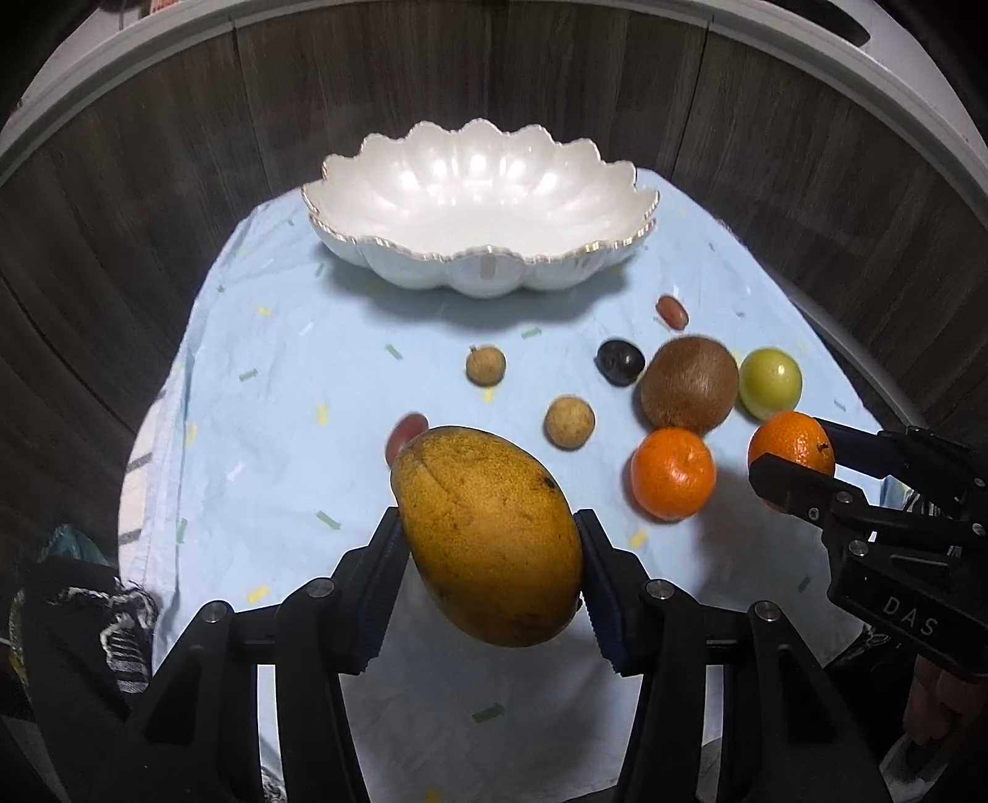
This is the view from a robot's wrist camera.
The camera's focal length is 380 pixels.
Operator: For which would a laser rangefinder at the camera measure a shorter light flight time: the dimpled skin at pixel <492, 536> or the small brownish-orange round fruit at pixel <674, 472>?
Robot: The dimpled skin
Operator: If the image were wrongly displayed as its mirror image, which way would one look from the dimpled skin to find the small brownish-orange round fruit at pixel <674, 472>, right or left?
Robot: Left
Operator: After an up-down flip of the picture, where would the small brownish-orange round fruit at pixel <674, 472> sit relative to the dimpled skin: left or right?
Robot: Right
